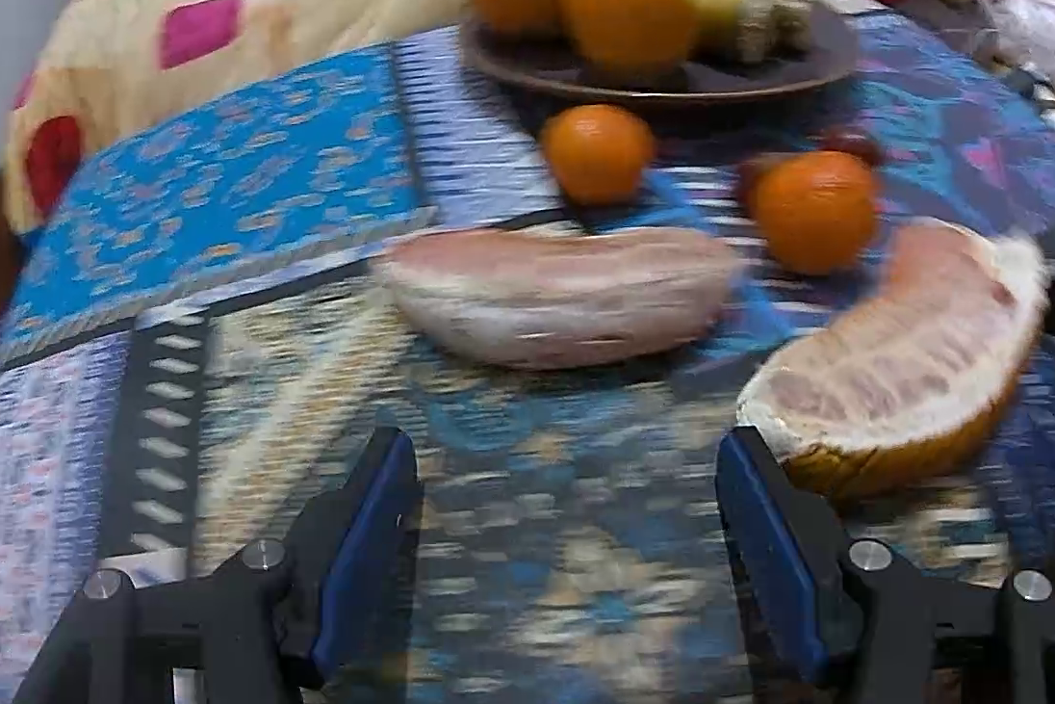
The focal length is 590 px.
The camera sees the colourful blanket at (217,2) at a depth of 453 millimeters.
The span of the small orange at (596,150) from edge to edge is 34 millimeters.
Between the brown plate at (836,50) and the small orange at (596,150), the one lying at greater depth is the brown plate.
